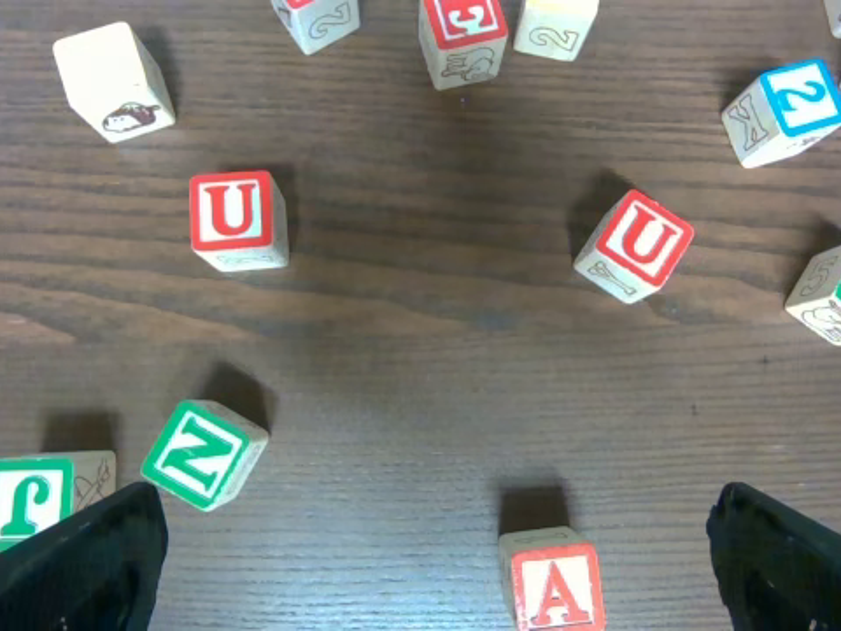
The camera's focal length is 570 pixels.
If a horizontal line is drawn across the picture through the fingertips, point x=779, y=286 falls above it.
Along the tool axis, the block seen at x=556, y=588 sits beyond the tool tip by 0.06 metres.
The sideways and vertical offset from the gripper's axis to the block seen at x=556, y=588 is 0.04 metres right and 0.10 metres down.
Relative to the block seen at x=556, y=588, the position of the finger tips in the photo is higher.
